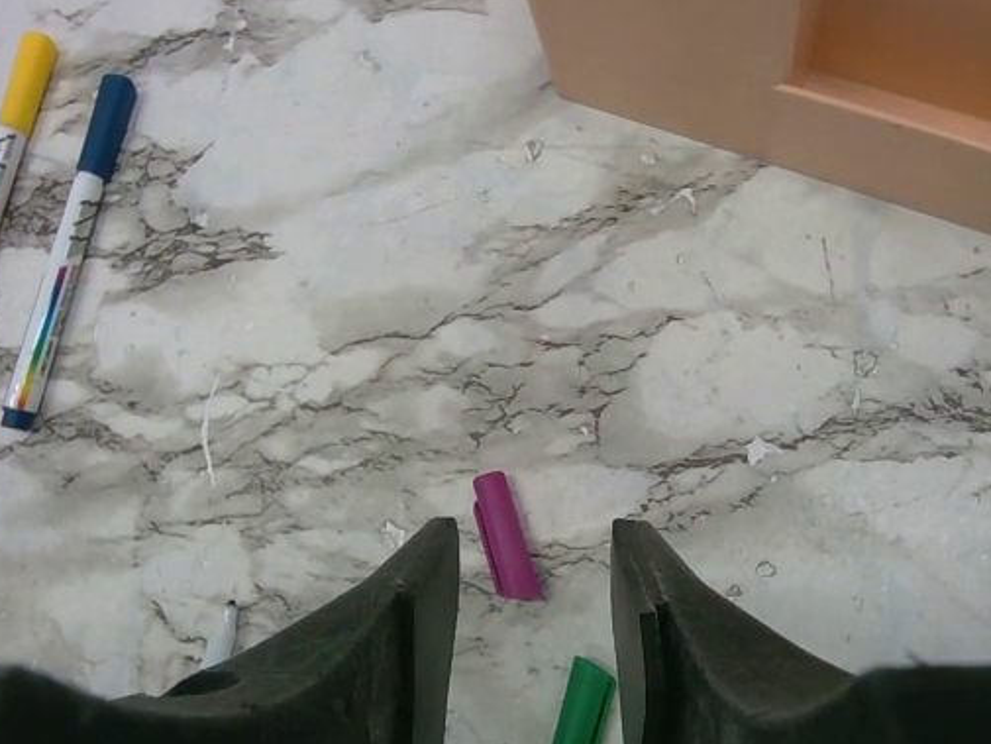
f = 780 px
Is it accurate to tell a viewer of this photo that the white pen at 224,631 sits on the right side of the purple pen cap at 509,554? no
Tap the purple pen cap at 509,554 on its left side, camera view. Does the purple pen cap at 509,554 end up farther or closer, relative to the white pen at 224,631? farther
